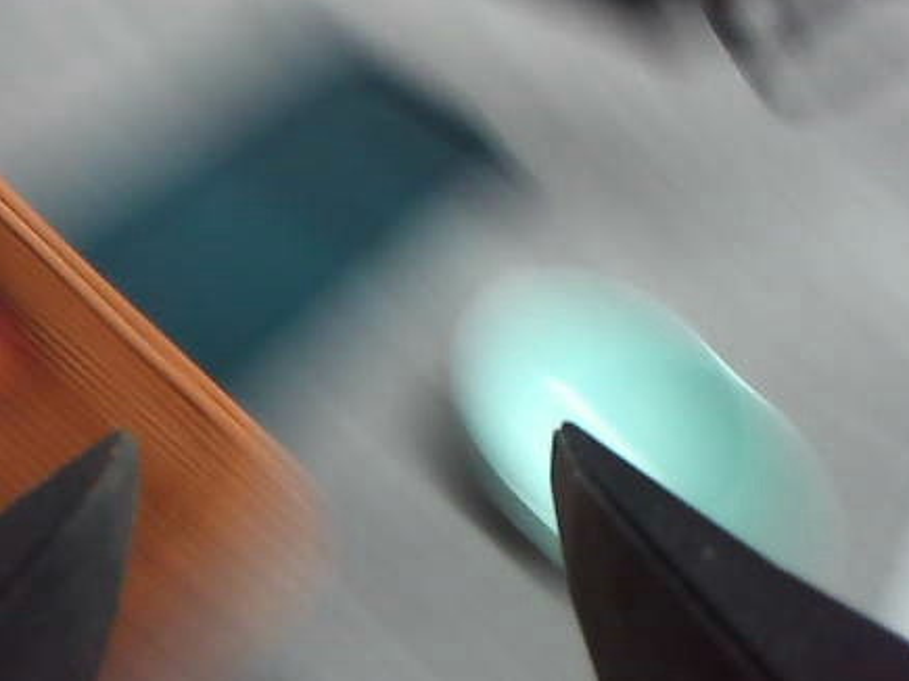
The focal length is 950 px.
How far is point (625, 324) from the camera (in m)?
0.506
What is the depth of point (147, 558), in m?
0.392
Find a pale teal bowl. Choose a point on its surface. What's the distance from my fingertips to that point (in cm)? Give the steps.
Where the fingertips would meet: pixel (356, 454), depth ≈ 12.3 cm
Pale teal bowl: pixel (636, 416), depth ≈ 43.8 cm
Forward = object depth - fingertip depth = 43.8 - 12.3 = 31.5 cm
Right of the fingertips ≈ 13.2 cm
Down from the fingertips ≈ 5.8 cm
Distance = sqrt(forward^2 + right^2 + down^2) = sqrt(31.5^2 + 13.2^2 + 5.8^2) = 34.6 cm
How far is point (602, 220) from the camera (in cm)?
56.3
